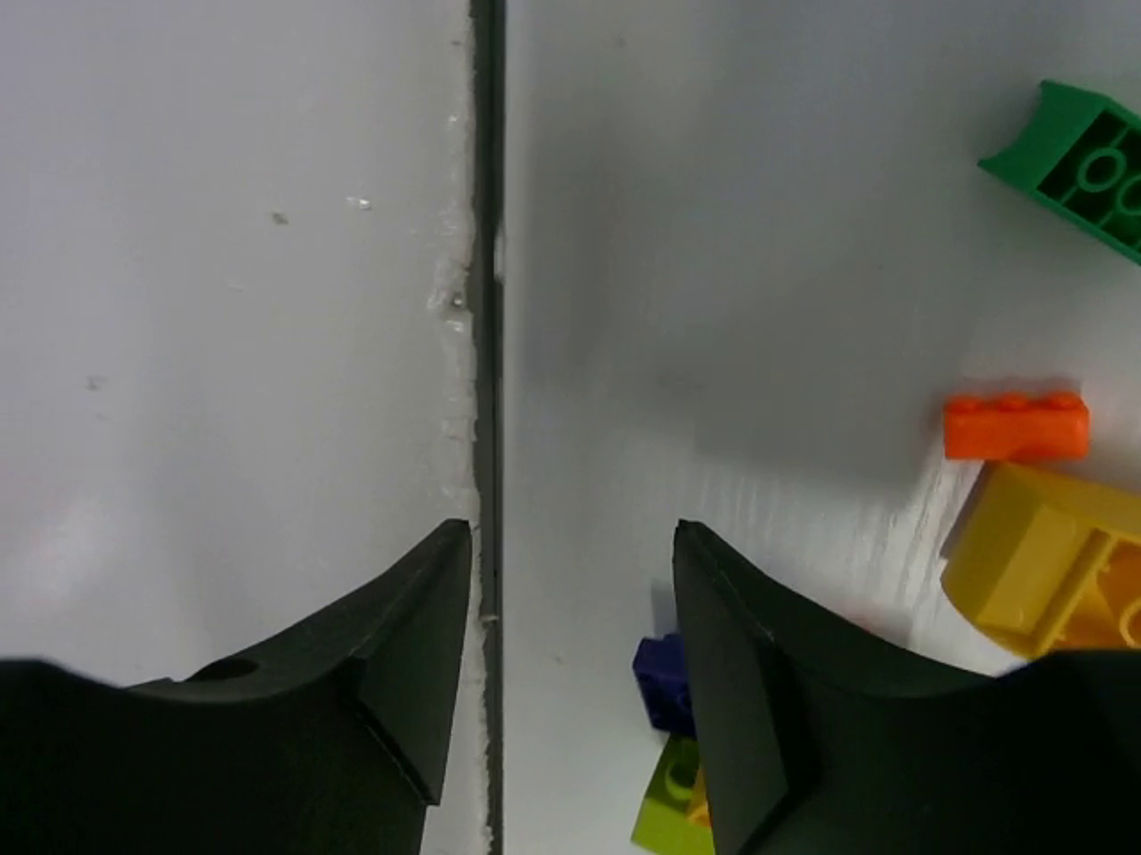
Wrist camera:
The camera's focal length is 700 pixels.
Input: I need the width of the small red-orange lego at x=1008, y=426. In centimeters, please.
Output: about 1.3 cm
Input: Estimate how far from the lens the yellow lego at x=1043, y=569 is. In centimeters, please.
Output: about 12.6 cm
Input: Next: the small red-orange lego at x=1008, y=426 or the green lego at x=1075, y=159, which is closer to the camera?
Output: the green lego
